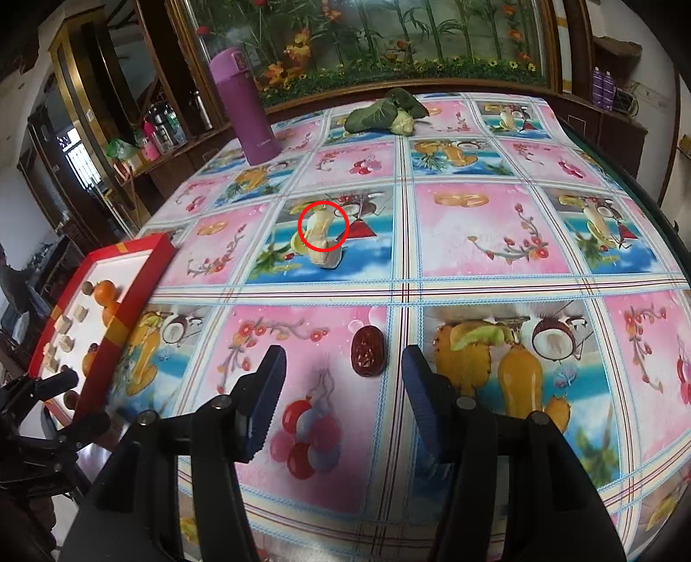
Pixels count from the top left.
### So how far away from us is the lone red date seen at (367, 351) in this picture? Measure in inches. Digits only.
5

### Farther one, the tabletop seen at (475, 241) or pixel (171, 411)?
tabletop seen at (475, 241)

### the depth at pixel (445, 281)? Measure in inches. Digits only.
7

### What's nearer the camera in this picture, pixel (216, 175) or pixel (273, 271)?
pixel (273, 271)

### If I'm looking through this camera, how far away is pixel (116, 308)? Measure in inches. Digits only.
8

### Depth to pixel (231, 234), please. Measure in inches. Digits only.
11

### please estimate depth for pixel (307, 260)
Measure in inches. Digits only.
9

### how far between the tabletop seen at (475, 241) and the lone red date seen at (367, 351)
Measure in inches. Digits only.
5

